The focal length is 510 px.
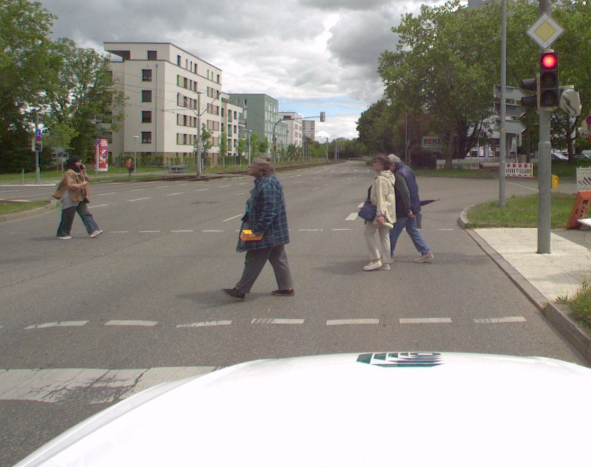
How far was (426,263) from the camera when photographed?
749 cm

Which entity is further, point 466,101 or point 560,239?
point 466,101

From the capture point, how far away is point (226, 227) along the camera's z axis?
12.1 metres

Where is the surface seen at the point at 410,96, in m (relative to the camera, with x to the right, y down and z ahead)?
(9.55, -11.12, 40.52)

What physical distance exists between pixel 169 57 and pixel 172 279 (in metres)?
74.2

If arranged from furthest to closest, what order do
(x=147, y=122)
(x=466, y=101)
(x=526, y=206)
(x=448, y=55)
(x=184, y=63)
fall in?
(x=184, y=63), (x=147, y=122), (x=448, y=55), (x=466, y=101), (x=526, y=206)

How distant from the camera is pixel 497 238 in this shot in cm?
898

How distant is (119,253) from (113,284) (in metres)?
2.07

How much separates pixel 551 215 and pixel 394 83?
105 ft

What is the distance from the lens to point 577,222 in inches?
389

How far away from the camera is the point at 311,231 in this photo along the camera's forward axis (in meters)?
11.0

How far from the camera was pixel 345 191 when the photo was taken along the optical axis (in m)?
22.6

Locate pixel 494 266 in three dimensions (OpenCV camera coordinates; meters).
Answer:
(2.76, 0.47, 6.86)

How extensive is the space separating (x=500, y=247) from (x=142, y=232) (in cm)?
751

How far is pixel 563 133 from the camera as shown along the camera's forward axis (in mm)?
49178

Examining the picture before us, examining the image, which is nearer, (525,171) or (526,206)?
(526,206)

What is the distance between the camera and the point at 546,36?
6.93 metres

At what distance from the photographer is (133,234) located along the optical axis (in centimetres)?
1163

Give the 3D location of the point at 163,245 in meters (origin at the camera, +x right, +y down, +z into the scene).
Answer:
(-2.28, 0.16, 10.06)

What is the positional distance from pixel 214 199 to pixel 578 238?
1439 centimetres

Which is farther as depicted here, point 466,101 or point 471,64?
point 471,64

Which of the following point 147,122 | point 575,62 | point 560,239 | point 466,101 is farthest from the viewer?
point 147,122

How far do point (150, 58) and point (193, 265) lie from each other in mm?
74371
